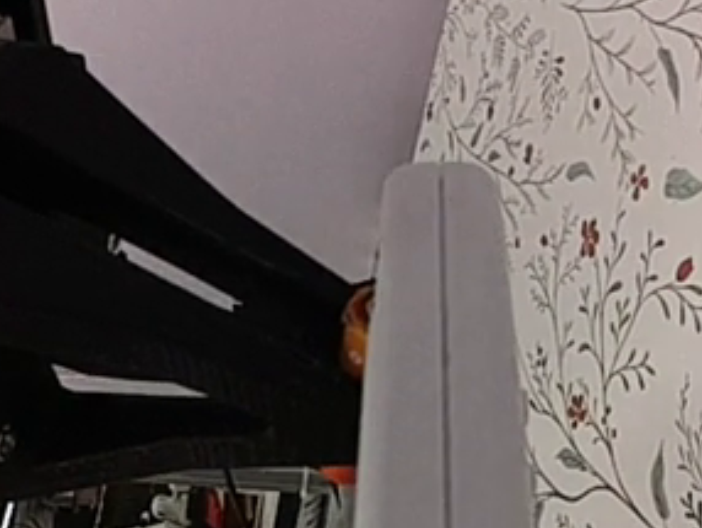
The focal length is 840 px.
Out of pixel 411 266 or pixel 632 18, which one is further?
pixel 632 18

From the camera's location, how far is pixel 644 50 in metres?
0.333

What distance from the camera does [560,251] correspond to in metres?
0.393

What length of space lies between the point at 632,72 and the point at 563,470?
179 millimetres

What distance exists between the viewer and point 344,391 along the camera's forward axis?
11.6cm

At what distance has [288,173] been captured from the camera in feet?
2.503

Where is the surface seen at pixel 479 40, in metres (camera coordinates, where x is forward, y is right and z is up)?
(0.566, 0.087, 0.156)

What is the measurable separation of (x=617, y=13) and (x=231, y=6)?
40.7 cm

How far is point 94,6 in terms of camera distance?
2.214 feet

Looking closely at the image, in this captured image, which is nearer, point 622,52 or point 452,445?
point 452,445

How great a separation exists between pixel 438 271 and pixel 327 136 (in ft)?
2.190

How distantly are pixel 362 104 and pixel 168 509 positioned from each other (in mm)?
883

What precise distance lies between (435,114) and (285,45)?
0.495ft

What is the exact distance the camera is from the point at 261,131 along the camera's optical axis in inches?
29.25

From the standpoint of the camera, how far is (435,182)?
10.8 centimetres

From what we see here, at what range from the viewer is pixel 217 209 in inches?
4.95

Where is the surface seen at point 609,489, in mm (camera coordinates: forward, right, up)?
(316, 103, -90)

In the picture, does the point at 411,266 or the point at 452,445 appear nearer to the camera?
the point at 452,445

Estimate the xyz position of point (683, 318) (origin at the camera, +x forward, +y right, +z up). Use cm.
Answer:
(28.1, 11.8, -1.8)

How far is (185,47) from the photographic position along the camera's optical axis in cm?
70.0

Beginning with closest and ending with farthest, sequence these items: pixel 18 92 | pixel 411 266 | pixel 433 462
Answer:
1. pixel 433 462
2. pixel 411 266
3. pixel 18 92

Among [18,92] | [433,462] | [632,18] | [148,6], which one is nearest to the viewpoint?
[433,462]
